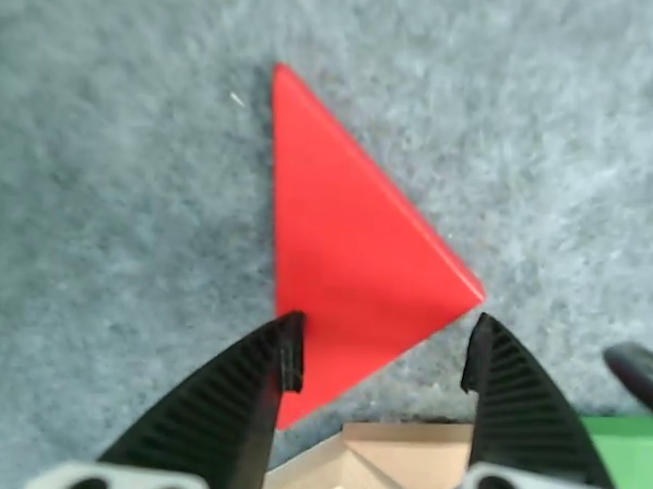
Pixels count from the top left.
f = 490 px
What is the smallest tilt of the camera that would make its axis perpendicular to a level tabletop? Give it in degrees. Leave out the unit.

25

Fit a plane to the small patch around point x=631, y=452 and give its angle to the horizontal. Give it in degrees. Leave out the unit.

6

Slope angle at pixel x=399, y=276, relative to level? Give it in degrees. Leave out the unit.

5

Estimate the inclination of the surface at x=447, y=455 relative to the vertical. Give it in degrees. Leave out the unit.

88

